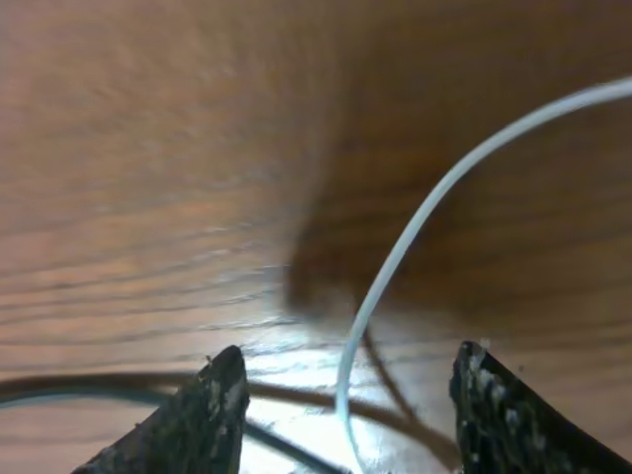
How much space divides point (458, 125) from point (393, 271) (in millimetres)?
40

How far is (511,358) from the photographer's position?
4.26 inches

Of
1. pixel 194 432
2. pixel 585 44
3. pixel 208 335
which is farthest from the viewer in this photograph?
pixel 208 335

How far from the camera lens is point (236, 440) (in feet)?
0.311

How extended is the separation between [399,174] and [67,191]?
0.093 metres

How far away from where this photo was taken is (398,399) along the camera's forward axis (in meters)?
0.116

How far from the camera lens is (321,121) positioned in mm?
108

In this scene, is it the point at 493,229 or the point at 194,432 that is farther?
the point at 493,229

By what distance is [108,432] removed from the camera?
0.135 metres

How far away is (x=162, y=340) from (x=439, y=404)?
0.080 m

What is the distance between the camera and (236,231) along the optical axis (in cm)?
11.7

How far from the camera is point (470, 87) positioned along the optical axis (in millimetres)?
100

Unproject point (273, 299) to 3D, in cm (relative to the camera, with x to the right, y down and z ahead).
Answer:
(-1.2, 1.7, 11.8)

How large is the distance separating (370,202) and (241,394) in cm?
5.6

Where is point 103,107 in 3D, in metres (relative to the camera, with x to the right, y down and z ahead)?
(-0.057, -0.035, 0.118)

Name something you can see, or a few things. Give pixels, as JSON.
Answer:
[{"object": "white cord", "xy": [425, 210]}]

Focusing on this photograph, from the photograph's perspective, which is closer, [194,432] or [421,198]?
[194,432]

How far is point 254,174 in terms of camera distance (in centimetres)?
11.3
